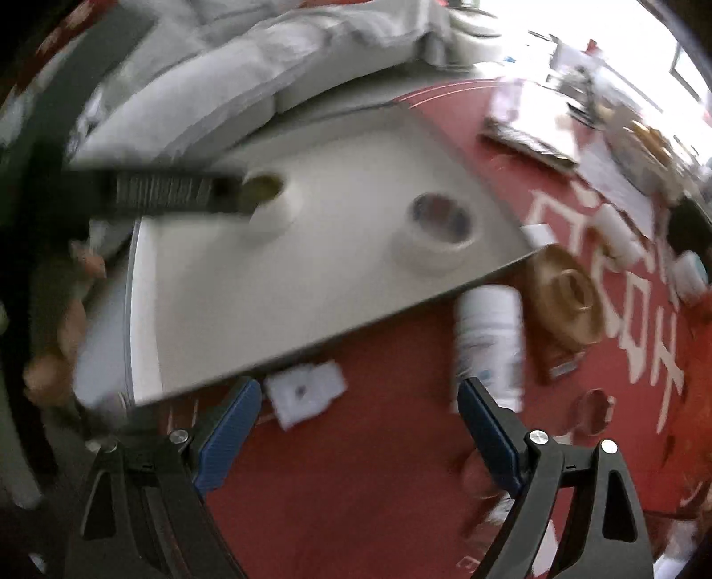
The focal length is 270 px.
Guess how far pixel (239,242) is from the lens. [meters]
approx. 0.203 meters
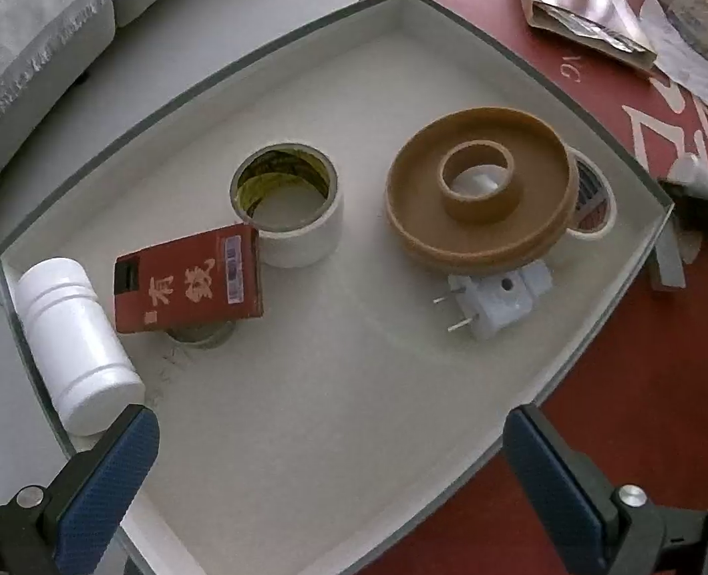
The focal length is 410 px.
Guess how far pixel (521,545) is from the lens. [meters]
approx. 0.146 meters
